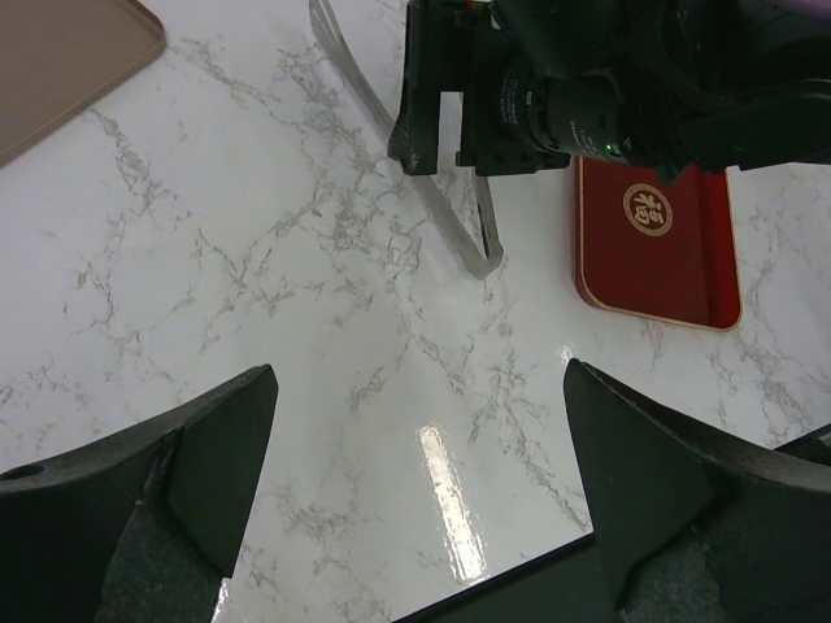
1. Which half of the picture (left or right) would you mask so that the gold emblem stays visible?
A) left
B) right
A
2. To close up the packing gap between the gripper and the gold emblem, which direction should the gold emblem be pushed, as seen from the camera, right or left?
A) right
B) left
B
